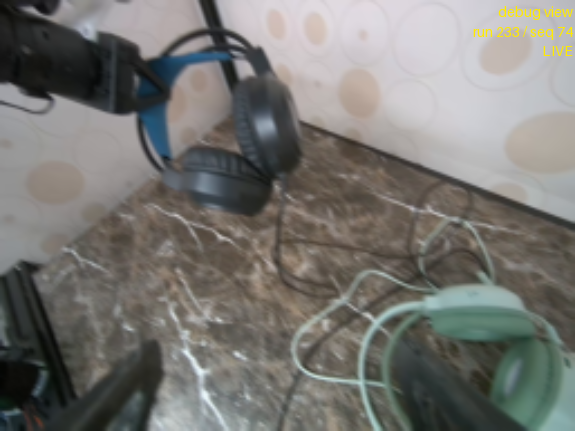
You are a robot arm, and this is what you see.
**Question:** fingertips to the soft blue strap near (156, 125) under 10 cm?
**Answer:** No.

